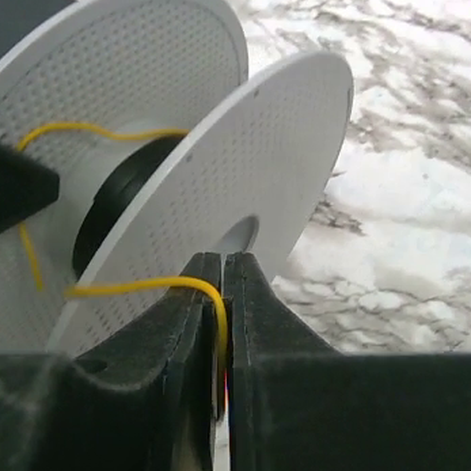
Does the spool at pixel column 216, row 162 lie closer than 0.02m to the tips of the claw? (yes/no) No
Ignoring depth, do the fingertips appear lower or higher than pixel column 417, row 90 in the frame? Lower
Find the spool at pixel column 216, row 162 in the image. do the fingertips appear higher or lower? Lower
